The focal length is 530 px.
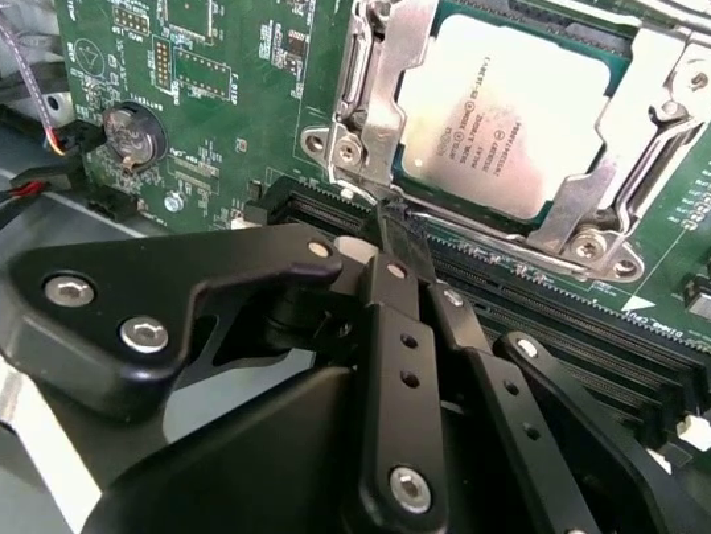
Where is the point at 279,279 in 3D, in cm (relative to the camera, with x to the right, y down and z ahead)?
(-1.5, 0.2, 10.3)

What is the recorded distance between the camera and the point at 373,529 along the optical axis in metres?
0.06

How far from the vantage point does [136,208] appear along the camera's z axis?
20.7cm

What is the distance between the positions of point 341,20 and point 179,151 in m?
0.08

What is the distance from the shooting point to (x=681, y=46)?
10.2 cm

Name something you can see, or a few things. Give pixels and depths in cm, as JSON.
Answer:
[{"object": "cpu", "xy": [510, 116], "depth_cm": 12.2}, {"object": "shut cover", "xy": [385, 77], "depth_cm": 12.9}, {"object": "board", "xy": [198, 64], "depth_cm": 15.7}]

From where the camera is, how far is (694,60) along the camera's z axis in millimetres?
103

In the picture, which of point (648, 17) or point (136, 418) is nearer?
point (136, 418)

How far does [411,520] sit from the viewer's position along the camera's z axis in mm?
62

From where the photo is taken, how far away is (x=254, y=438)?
7.1 centimetres

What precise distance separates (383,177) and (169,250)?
7.1 cm

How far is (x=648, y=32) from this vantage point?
0.10m

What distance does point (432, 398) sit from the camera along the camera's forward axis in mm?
84

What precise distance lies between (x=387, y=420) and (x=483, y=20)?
0.09 meters

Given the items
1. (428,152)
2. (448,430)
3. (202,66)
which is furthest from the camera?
(202,66)

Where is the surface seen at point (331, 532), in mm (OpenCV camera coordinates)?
(-3, 32, 63)

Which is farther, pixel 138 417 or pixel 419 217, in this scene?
pixel 419 217

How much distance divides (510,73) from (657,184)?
4.3 cm
